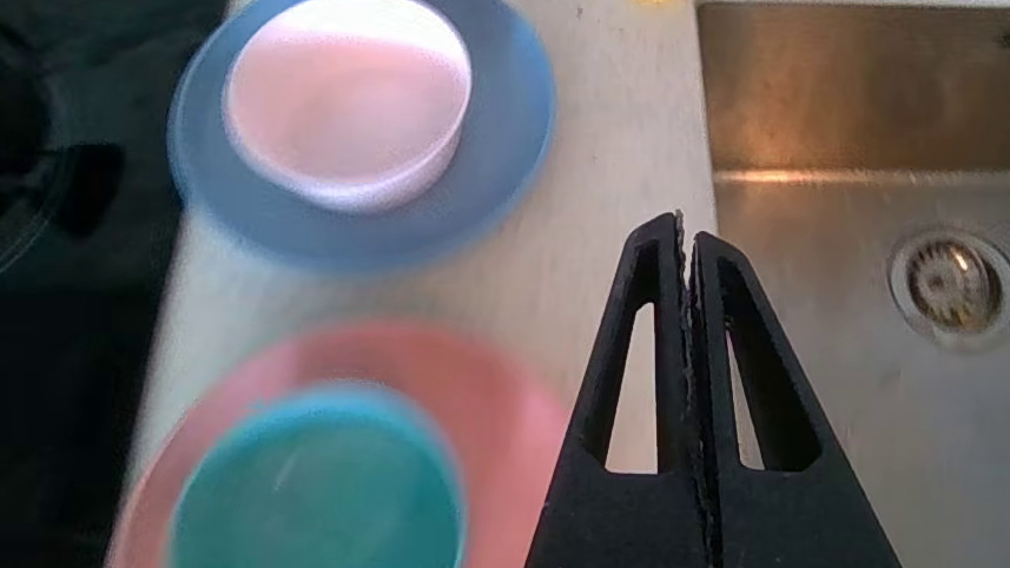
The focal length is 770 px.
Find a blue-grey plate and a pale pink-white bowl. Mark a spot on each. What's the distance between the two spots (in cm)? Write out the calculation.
Blue-grey plate: at (311, 236), depth ≈ 36.0 cm
Pale pink-white bowl: at (348, 83), depth ≈ 39.3 cm
Difference in the image plane ≈ 8.0 cm
Depth difference = 39.3 − 36.0 = 3.3 cm
Distance = √(difference in the image plane² + depth difference²) = √(8.0² + 3.3²) = 8.7 cm
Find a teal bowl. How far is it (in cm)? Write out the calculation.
Location: (316, 542)
Opposite edges: (175, 513), (465, 524)
Span in the image = √((465 − 175)² + (524 − 513)²) = 290 px
Actual span ≈ 10.8 cm
Distance = focal length × actual span / span in the image = 770 × 10.8 / 290 = 28.7 cm
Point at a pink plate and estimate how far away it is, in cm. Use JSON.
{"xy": [484, 398], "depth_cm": 34.0}
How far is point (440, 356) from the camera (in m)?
0.345
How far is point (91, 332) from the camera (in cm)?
35.3
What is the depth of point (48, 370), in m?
0.344
